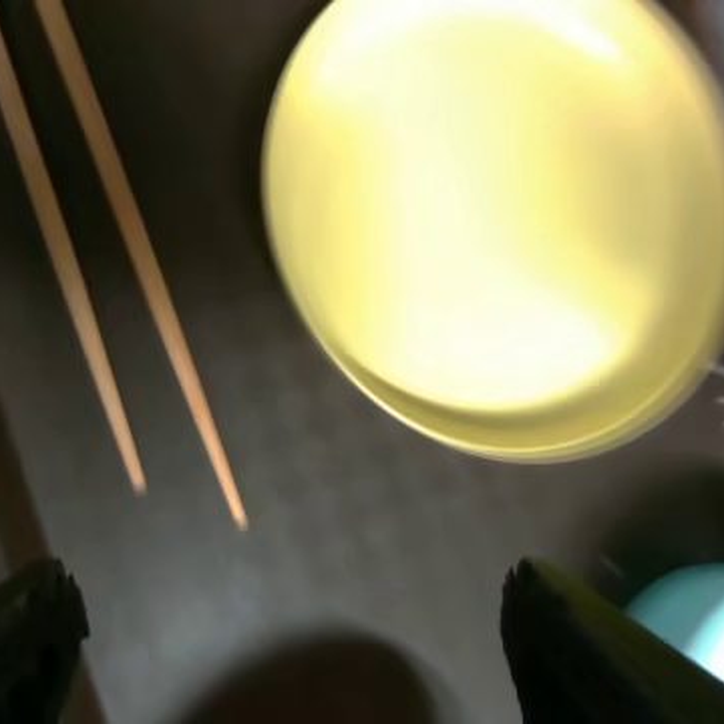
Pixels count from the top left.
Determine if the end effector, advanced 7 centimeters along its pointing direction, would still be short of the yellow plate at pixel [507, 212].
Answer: yep
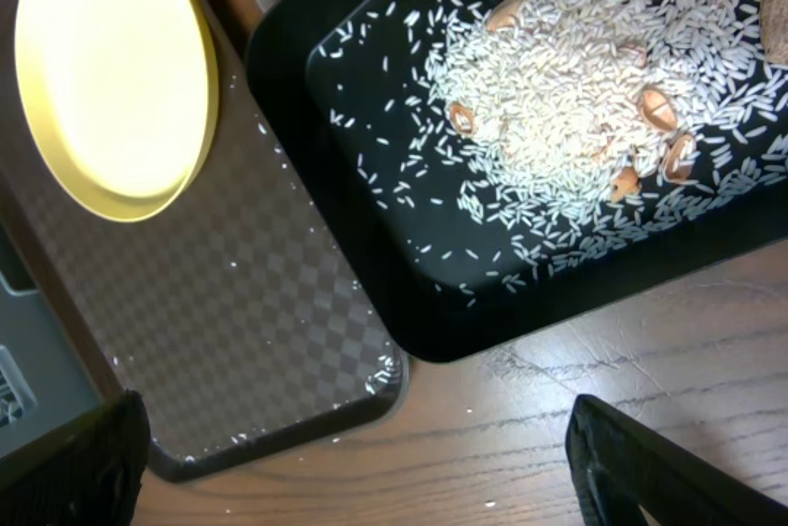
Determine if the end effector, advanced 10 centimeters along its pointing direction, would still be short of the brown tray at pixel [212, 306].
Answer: yep
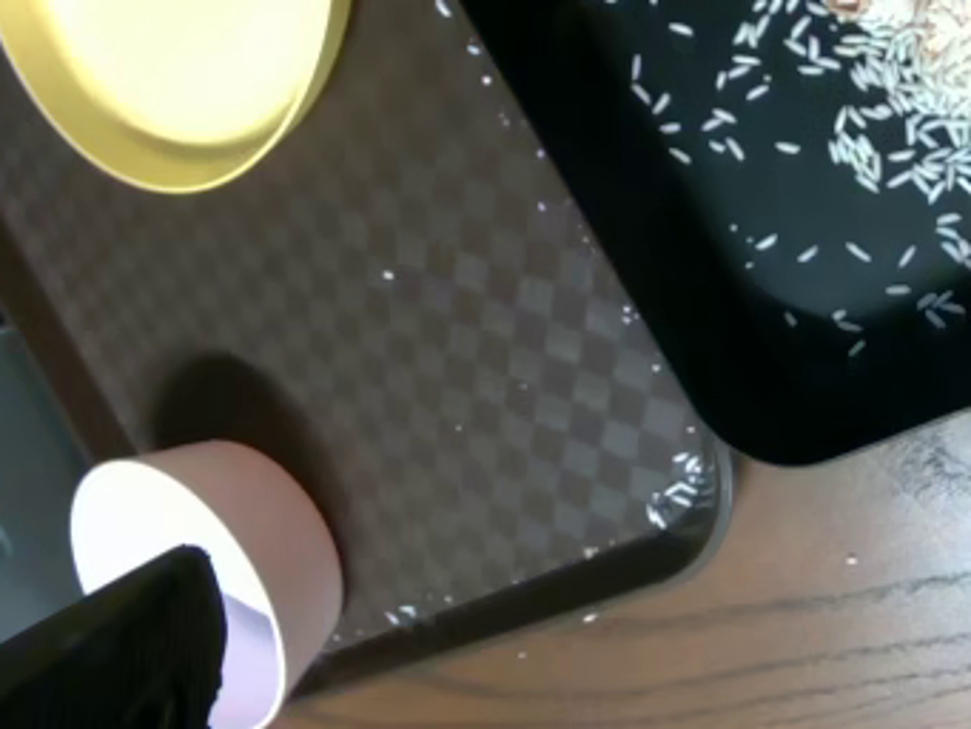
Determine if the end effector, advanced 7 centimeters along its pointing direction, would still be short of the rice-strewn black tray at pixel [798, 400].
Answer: yep
